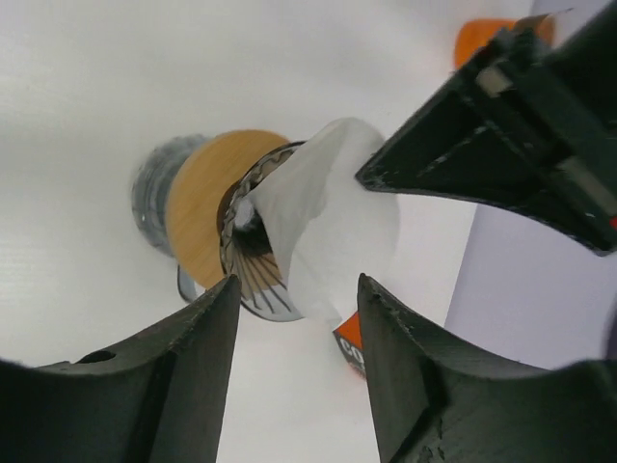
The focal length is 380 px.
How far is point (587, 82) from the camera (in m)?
0.133
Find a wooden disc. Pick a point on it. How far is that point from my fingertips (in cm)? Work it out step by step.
Where the fingertips would meet: pixel (299, 286), depth: about 14.9 cm
Wooden disc: pixel (224, 159), depth: about 24.9 cm
Forward = object depth - fingertip depth = 24.9 - 14.9 = 10.0 cm
Right of the fingertips: about -5.2 cm
Down from the fingertips: about -7.0 cm
Total distance = sqrt(forward^2 + right^2 + down^2) = sqrt(10.0^2 + (-5.2)^2 + (-7.0)^2) = 13.3 cm
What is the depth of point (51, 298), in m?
0.294
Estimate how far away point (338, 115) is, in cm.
43.7
